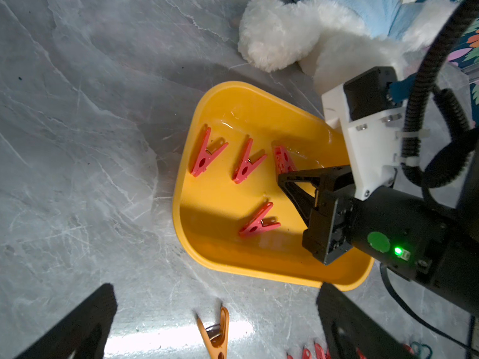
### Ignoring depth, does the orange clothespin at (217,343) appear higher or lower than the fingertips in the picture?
Lower

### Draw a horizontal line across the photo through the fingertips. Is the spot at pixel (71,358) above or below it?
Below

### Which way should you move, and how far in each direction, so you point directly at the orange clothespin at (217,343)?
Left by 0.4 cm and down by 16.4 cm

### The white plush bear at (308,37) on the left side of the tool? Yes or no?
No

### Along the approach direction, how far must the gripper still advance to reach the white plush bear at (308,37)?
22.5 cm

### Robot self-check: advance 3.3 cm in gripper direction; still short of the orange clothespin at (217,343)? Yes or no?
Yes

